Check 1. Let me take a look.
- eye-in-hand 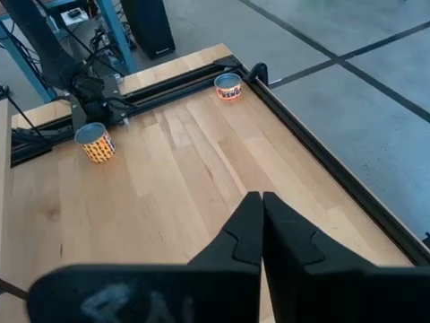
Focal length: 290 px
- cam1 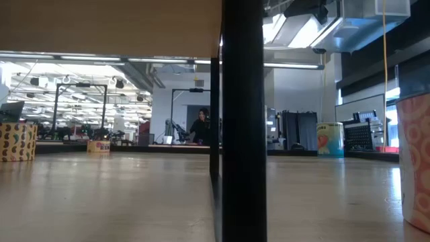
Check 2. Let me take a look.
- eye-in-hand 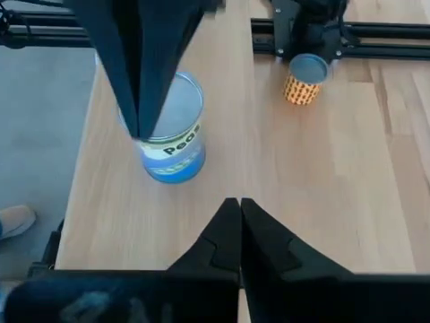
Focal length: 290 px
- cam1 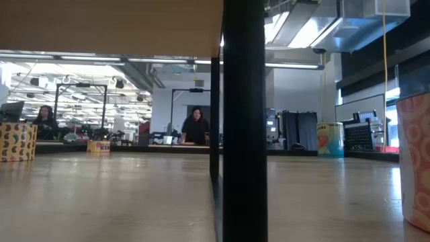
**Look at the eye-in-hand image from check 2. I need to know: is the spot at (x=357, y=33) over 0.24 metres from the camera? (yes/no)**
Yes

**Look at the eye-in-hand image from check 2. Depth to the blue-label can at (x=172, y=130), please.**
0.211 metres

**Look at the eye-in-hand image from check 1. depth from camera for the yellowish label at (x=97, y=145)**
0.610 metres

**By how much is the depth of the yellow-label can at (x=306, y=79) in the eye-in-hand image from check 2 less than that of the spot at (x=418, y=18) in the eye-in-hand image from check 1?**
1.990 metres

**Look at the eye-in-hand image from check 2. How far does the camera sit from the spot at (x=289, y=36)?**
0.551 metres

